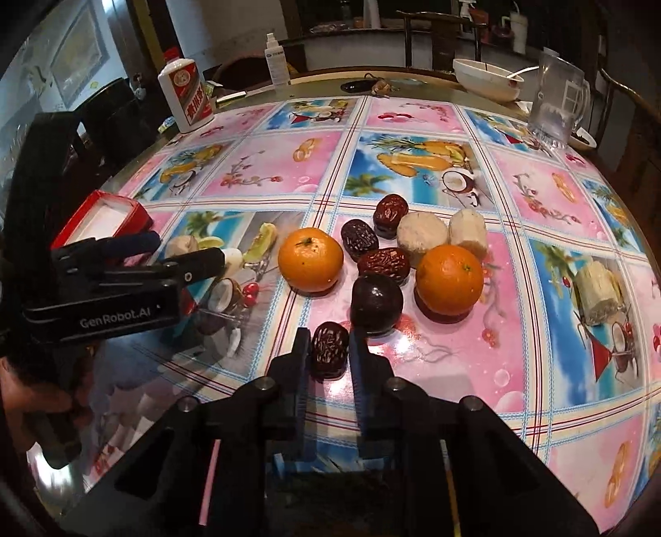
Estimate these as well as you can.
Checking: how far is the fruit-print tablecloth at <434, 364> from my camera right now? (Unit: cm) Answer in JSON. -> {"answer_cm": 11.5}
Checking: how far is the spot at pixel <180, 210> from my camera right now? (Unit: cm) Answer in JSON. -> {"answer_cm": 22.2}
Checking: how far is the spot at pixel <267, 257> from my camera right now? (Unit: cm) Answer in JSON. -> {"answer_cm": 16.9}
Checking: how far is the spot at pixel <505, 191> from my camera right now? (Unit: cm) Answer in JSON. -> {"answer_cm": 17.9}
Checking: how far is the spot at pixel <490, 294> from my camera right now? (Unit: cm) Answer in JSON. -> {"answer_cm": 13.0}
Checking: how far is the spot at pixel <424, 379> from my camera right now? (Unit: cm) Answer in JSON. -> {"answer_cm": 11.2}
